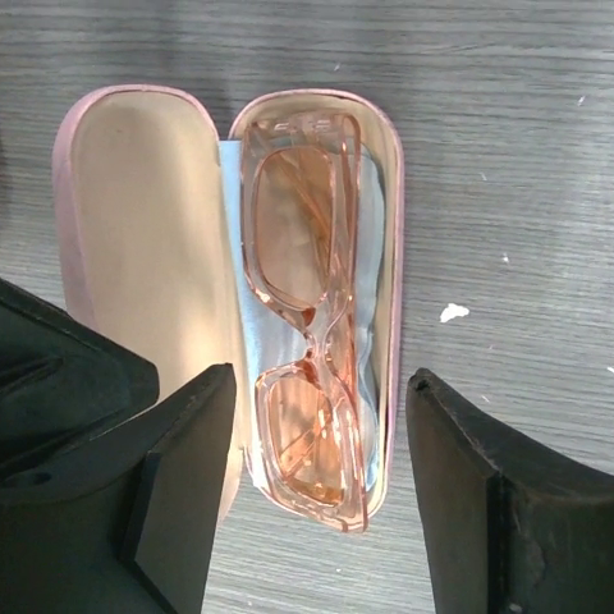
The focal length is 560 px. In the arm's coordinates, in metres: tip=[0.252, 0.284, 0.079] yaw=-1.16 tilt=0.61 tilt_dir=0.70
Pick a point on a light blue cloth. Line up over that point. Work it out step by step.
Light blue cloth: at (275, 346)
Going straight down, the gripper lands at: (341, 333)
Gap right in the image ≈ -0.024 m
Gap up in the image ≈ -0.007 m
Image right, in the arm's axes = (cos(yaw), sin(yaw)) = (cos(-1.16), sin(-1.16)) = (0.399, -0.917)
Image up, in the arm's axes = (-sin(yaw), cos(yaw)) = (0.917, 0.399)
Move = gap right × image right + gap up × image up = -0.024 × (0.399, -0.917) + (-0.007) × (0.917, 0.399) = (-0.016, 0.019) m
Target = tip + move = (0.252, 0.284) + (-0.016, 0.019) = (0.236, 0.303) m
Length of the move = √((-0.016)² + 0.019²) = 0.025 m
Lined up already (within 0.02 m)? 0.025 ≥ 0.02, so no
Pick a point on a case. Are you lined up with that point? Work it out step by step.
Case: at (147, 246)
Going straight down, the gripper lands at: (341, 333)
Gap right in the image ≈ -0.056 m
Gap up in the image ≈ 0.031 m
Image right, in the arm's axes = (cos(yaw), sin(yaw)) = (cos(-1.16), sin(-1.16)) = (0.399, -0.917)
Image up, in the arm's axes = (-sin(yaw), cos(yaw)) = (0.917, 0.399)
Move = gap right × image right + gap up × image up = -0.056 × (0.399, -0.917) + 0.031 × (0.917, 0.399) = (0.006, 0.064) m
Target = tip + move = (0.252, 0.284) + (0.006, 0.064) = (0.258, 0.348) m
Length of the move = √(0.006² + 0.064²) = 0.064 m
Lined up (within 0.02 m)? 0.064 ≥ 0.02, so no
